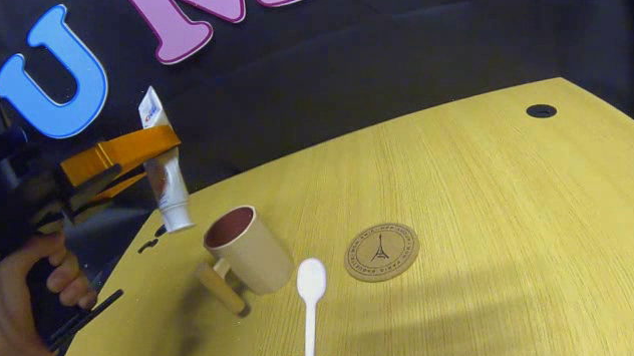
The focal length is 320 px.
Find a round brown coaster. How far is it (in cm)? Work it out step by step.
Location: (380, 252)
Opposite edges: (345, 264), (419, 240)
Size in the image = √((419 − 345)² + (264 − 240)²) = 78 px
True size ≈ 9.2 cm
Depth = focal length × true size ÷ size in the image = 320 × 9.2 ÷ 78 = 37.7 cm
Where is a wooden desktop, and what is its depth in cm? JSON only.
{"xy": [537, 255], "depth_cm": 24.9}
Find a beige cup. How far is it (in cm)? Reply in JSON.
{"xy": [248, 248], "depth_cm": 35.6}
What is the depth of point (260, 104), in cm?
55.8
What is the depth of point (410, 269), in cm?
32.3
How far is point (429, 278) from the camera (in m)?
0.302
